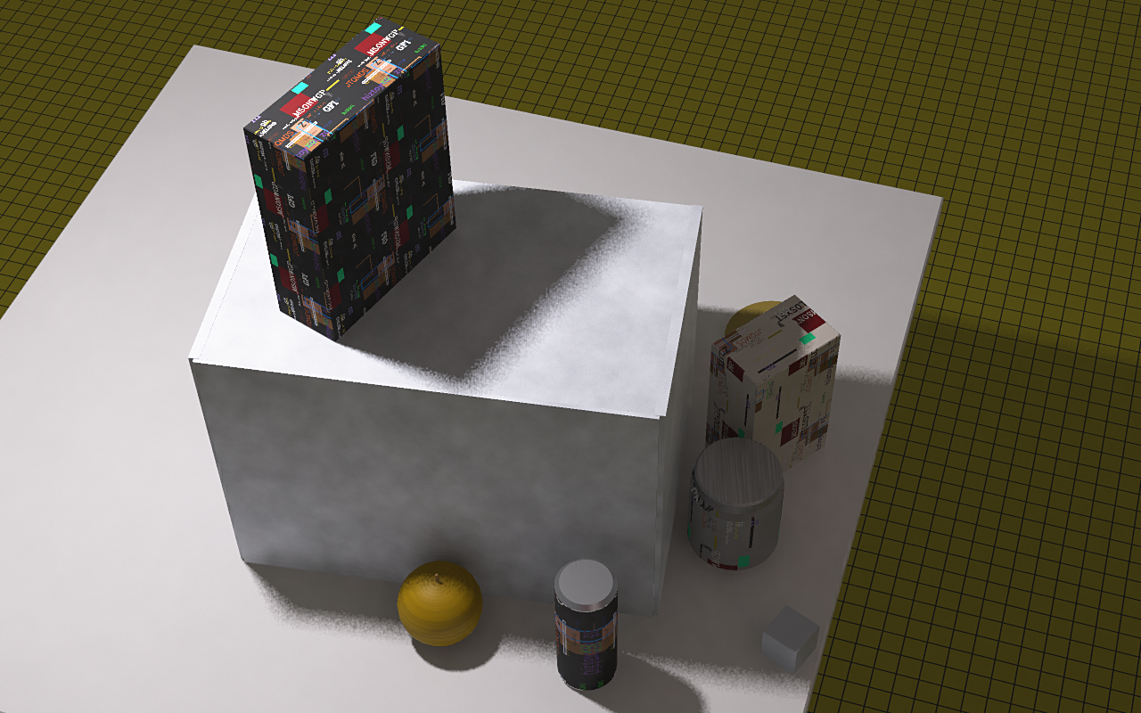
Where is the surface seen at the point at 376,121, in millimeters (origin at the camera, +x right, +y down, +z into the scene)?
(-149, -180, 1404)

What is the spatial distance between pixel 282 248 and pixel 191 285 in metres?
0.514

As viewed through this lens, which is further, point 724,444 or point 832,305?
point 832,305

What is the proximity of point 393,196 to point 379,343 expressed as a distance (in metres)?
0.121

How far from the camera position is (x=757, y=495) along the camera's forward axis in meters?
1.618

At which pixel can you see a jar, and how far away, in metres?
(735,504), 1.613 metres

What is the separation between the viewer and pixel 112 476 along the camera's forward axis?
1771 mm

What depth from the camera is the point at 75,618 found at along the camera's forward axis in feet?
5.464

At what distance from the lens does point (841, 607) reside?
239.8 cm

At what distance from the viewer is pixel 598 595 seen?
59.56 inches

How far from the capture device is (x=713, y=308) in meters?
1.903

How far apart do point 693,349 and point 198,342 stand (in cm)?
47.6

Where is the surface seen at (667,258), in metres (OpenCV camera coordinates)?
(0.082, -0.084, 1.557)

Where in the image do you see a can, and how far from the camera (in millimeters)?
(586, 624), 1522 millimeters

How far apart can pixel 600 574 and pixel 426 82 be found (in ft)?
1.408

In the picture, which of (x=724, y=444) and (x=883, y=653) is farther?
(x=883, y=653)

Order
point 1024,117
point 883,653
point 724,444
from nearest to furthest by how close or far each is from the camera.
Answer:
1. point 724,444
2. point 883,653
3. point 1024,117

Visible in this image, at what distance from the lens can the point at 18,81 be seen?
10.223ft

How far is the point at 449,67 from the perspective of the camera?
10.246 ft
